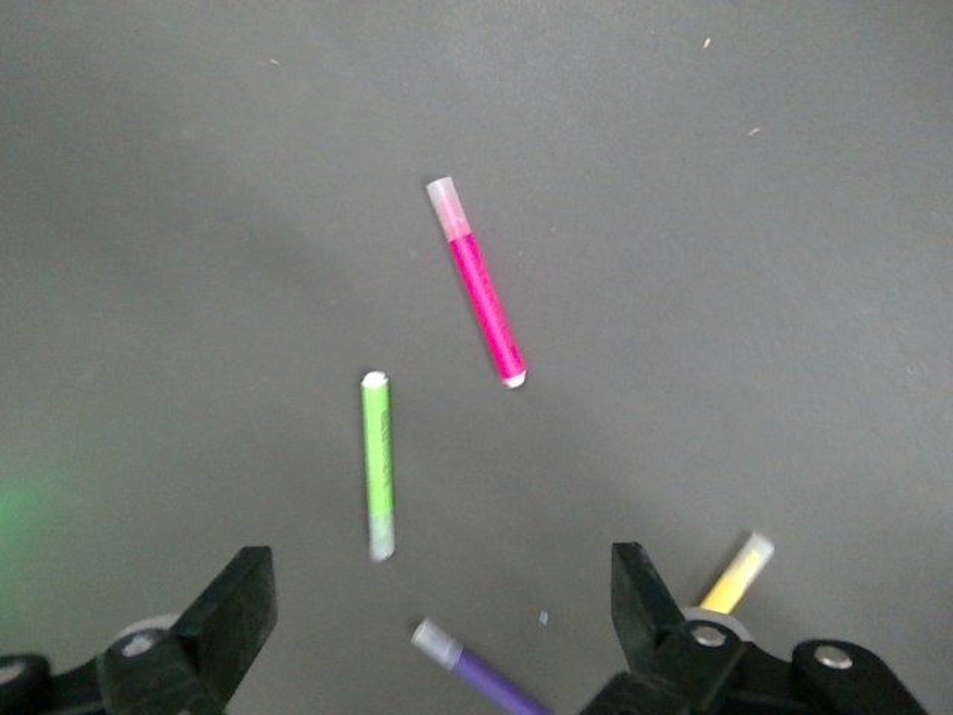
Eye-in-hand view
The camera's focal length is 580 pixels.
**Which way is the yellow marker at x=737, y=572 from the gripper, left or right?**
Easy: right.

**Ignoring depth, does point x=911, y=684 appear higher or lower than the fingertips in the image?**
Point x=911, y=684 is lower in the image.

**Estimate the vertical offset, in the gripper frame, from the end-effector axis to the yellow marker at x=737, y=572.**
Move 3.7 in down.

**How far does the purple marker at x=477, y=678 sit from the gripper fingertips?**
I estimate 11.8 in.

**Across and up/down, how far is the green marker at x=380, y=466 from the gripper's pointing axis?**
You'd move 2.2 in left and 0.9 in down.

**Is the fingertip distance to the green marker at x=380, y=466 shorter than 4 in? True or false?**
false

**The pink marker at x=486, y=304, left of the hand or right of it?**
The pink marker at x=486, y=304? right.

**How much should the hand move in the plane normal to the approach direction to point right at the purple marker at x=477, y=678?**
Shift 0.3 in right and 7.3 in down.

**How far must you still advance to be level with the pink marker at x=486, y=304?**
Estimated 7.6 in.

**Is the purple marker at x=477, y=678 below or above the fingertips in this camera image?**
In the camera image, the purple marker at x=477, y=678 is below the fingertips.

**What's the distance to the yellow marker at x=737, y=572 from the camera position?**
The yellow marker at x=737, y=572 sits about 14.9 in away.

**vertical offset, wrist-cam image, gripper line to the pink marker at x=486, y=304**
The pink marker at x=486, y=304 is 3.2 in up.

